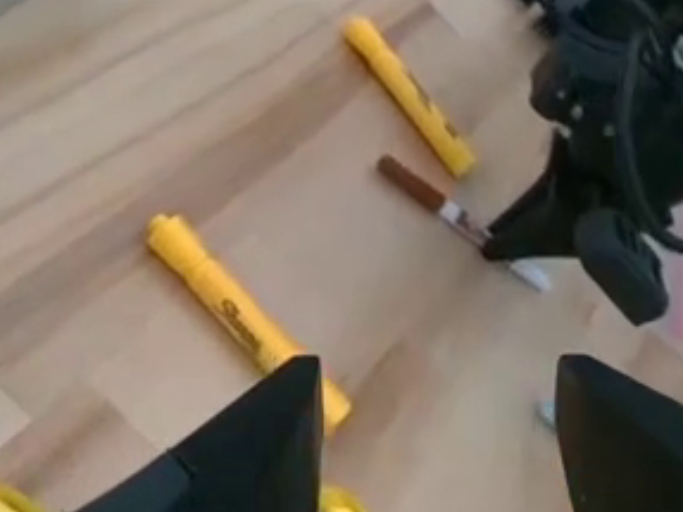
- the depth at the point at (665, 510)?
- Around 0.074m.
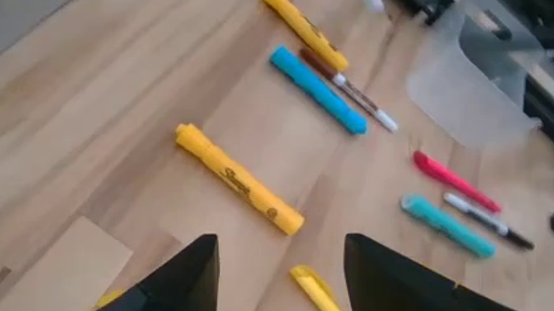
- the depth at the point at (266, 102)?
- Around 0.387m.
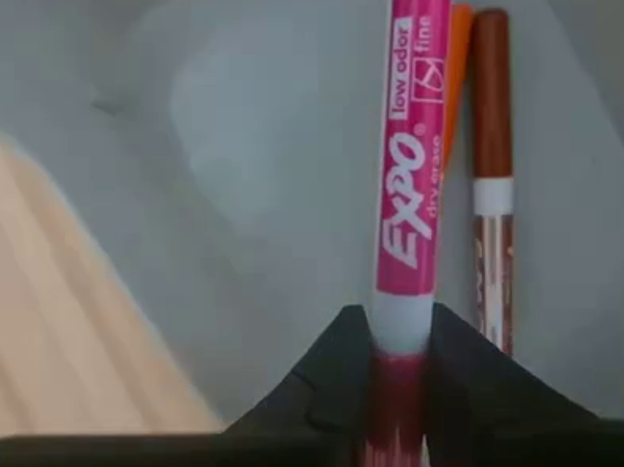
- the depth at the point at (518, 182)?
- Around 0.150m.
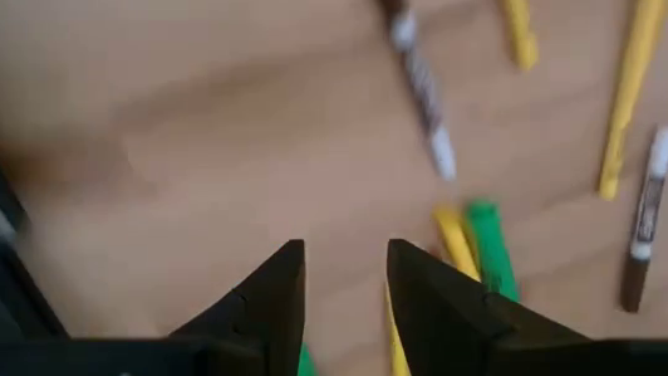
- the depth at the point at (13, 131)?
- Around 0.179m.
